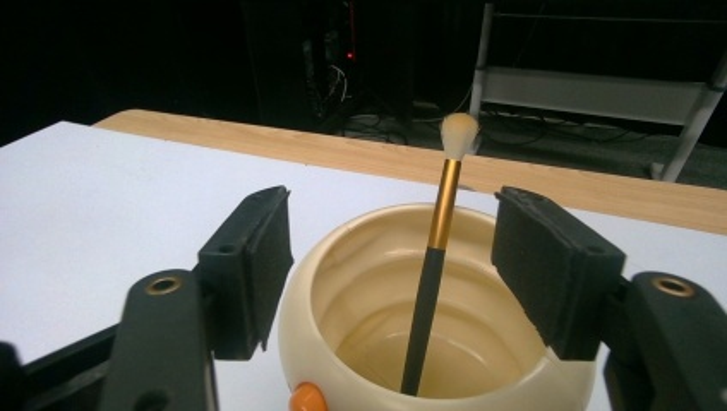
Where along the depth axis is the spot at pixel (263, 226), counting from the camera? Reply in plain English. Somewhere near 8 cm.
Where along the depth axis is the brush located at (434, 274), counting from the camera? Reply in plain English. Somewhere near 14 cm.
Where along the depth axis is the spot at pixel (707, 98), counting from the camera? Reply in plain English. Somewhere near 118 cm.
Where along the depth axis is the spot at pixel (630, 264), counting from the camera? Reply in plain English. Somewhere near 25 cm.
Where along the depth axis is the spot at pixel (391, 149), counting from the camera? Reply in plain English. Somewhere near 43 cm.
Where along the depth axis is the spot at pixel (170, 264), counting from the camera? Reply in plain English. Somewhere near 28 cm.
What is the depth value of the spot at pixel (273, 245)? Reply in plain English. Maybe 9 cm.
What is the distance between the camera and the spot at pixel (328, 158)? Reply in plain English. 42 cm, roughly.
